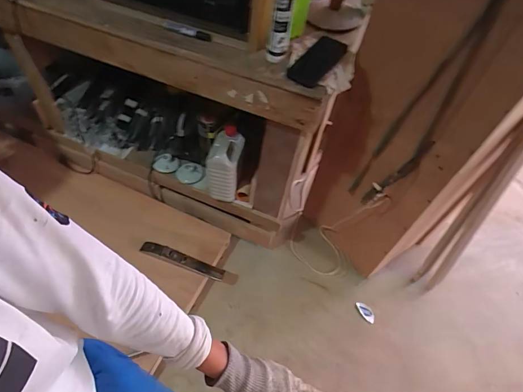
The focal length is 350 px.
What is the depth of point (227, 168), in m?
1.23
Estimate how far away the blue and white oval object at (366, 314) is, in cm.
139.9
